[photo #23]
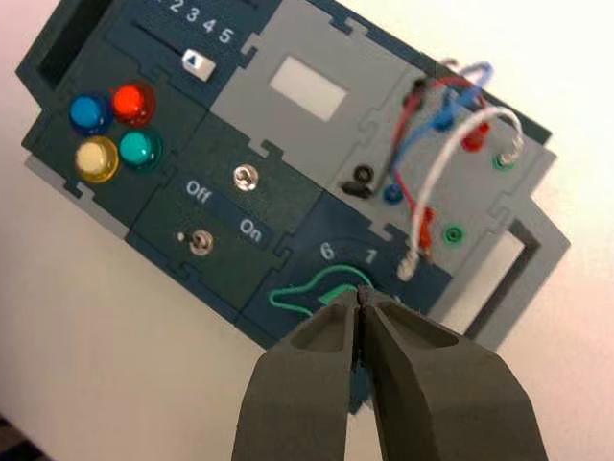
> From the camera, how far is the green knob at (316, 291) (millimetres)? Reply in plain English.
Seen from the camera, the green knob at (316, 291) lies at a depth of 250 mm.
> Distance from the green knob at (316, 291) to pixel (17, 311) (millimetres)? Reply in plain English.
Pixel (17, 311) and the green knob at (316, 291) are 333 mm apart.
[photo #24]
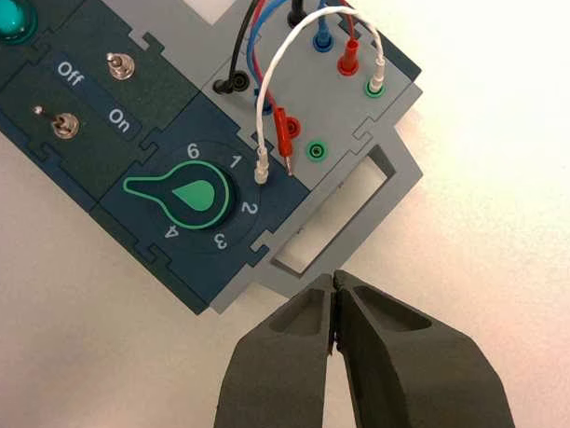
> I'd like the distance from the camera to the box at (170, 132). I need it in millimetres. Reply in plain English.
Along the camera's viewing axis, the box at (170, 132) is 268 mm out.
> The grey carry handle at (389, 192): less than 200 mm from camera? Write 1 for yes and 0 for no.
0
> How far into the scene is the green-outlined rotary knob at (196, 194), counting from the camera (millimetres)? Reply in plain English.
The depth of the green-outlined rotary knob at (196, 194) is 245 mm.
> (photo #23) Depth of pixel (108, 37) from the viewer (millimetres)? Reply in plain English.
From the look of it, pixel (108, 37) is 307 mm from the camera.
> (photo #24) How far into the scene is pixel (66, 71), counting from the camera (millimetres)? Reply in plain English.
Pixel (66, 71) sits 275 mm from the camera.
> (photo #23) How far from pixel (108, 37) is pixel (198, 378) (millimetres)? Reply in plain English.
The Euclidean distance from pixel (198, 378) to pixel (108, 37) measures 288 mm.
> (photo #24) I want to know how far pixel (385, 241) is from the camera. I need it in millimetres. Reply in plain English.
Measured from the camera, pixel (385, 241) is 338 mm away.
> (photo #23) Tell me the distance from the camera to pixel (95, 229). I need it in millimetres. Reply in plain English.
From where the picture was taken, pixel (95, 229) is about 400 mm away.
